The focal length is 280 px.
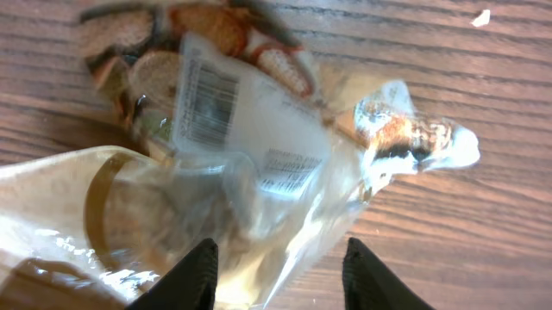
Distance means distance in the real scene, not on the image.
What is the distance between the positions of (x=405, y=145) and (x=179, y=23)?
4.79 inches

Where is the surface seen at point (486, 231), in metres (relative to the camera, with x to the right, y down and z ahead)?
(0.142, 0.051, 0.188)

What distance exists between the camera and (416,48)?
0.131 meters

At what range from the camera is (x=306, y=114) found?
0.137 metres

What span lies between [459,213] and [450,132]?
62 millimetres

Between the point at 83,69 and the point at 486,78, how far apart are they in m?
0.192

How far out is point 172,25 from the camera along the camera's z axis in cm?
11.7

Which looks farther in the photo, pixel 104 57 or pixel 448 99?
pixel 448 99

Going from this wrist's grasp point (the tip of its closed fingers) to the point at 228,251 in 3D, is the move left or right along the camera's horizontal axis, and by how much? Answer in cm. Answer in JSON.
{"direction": "left", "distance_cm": 2.6}

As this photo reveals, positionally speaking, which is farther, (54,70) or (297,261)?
(297,261)

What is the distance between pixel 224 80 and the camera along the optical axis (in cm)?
12.6

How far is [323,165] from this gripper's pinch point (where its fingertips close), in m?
0.061

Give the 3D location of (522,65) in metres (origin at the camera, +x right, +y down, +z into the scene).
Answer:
(0.123, -0.046, 0.139)

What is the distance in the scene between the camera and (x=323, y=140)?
14.0 centimetres

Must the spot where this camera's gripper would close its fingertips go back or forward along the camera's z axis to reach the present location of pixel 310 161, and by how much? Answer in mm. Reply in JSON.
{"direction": "forward", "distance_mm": 46}

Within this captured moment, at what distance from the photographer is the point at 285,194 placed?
146 mm

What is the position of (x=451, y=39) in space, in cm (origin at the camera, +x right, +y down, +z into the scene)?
(8.2, -5.5, 13.0)

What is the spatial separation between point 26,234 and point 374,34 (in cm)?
19.6

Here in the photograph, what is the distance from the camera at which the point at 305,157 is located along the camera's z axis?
0.458ft

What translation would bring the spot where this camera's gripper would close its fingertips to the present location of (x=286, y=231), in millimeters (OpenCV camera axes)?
(6, 7, 58)

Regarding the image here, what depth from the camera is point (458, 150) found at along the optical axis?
0.517 feet

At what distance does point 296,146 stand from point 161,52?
0.243 ft

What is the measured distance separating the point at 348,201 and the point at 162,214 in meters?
0.099

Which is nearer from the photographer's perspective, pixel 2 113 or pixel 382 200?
pixel 2 113

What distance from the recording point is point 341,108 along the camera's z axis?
5.47 inches
